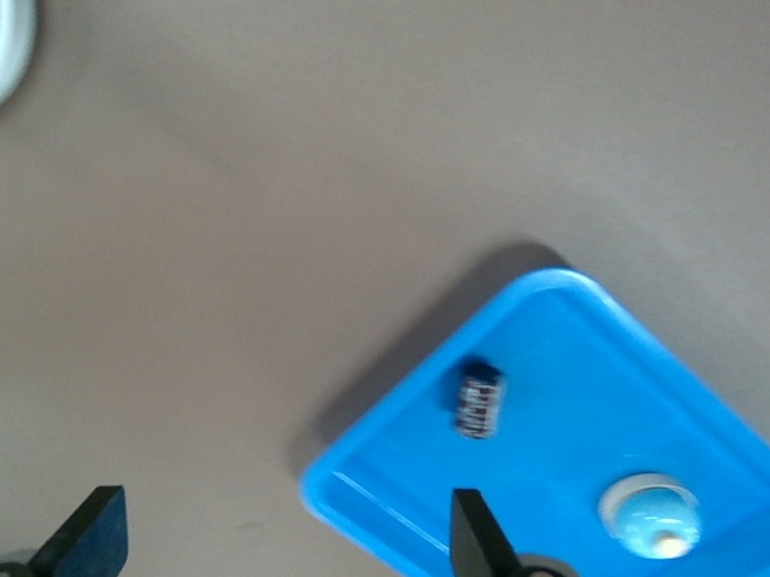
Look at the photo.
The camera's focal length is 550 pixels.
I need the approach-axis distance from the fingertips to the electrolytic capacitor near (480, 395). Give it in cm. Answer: around 20.6 cm
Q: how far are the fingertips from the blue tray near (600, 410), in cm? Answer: around 31.9 cm
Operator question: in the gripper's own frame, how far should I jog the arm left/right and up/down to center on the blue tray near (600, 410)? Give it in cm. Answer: 21.3 cm right, 3.2 cm down
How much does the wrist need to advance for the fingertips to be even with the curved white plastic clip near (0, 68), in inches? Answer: around 6.6 in
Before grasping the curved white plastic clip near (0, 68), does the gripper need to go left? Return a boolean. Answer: true
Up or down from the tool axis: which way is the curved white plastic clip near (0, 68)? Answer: up
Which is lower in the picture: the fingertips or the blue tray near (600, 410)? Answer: the fingertips
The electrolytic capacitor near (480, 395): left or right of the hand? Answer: right
